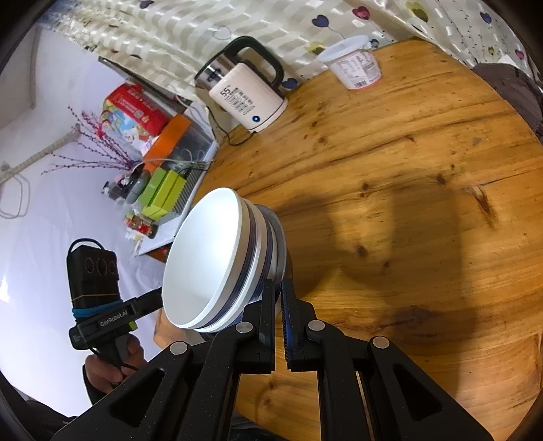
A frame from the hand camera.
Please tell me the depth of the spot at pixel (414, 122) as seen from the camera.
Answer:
0.199 meters
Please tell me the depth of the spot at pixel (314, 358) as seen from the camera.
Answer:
0.064 meters
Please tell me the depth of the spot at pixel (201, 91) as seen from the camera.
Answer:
0.560 meters
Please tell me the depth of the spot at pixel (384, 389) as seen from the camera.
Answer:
0.041 meters
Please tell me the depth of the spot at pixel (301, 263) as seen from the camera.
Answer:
0.235 meters
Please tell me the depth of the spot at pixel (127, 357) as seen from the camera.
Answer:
0.163 meters
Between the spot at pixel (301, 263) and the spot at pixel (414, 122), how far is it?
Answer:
0.237 meters
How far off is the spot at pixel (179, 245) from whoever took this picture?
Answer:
0.177 meters
